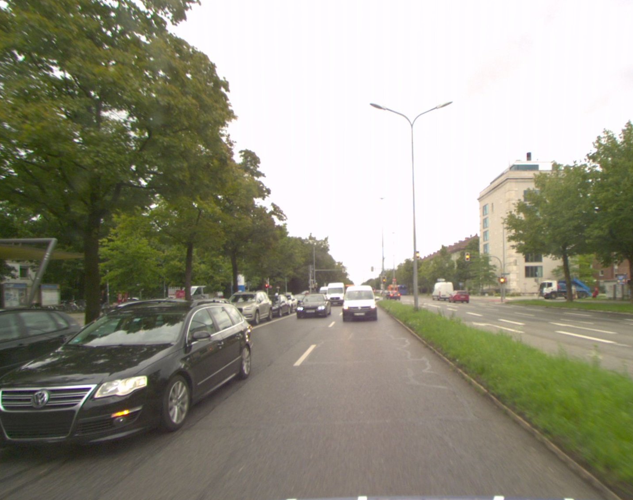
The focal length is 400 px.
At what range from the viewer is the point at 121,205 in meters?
12.9

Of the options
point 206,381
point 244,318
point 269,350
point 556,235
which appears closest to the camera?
point 206,381

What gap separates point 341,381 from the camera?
721 cm

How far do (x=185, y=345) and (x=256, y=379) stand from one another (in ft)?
8.97

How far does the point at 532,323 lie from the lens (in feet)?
54.3

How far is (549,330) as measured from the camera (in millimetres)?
13798

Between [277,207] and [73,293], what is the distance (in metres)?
34.3

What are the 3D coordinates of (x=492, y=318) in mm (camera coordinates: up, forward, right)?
(-3526, 19600, 9161)

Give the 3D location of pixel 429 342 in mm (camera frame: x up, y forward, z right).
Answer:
(-2451, 10187, 3044)

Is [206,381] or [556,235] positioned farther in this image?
[556,235]

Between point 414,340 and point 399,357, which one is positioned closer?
point 399,357

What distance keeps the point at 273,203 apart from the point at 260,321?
32.1ft

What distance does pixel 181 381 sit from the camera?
490cm

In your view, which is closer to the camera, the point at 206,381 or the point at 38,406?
the point at 38,406

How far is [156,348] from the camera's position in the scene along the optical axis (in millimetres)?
6445

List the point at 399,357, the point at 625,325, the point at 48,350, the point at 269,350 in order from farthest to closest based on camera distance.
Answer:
the point at 625,325, the point at 269,350, the point at 399,357, the point at 48,350

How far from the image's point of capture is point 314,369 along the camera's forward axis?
8445 mm

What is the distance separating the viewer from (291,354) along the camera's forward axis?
10.7 m

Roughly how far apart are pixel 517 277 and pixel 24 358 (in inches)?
3012

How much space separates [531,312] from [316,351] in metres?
19.6

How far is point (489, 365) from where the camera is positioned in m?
5.92

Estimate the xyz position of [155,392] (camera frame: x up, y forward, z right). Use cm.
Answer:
(-148, 422, -162)

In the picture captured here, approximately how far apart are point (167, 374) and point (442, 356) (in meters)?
5.57
